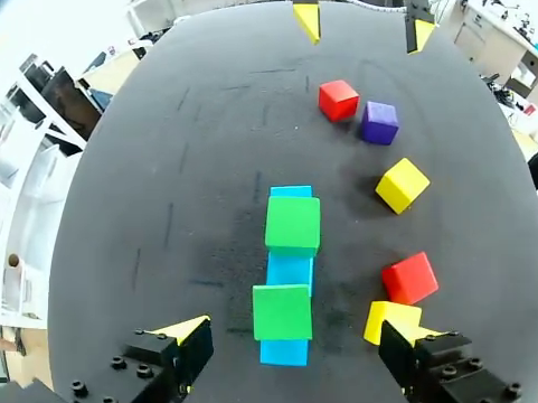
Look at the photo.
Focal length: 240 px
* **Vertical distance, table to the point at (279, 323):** 5.9 cm
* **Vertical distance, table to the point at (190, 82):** 0.0 cm
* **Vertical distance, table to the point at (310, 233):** 6.0 cm
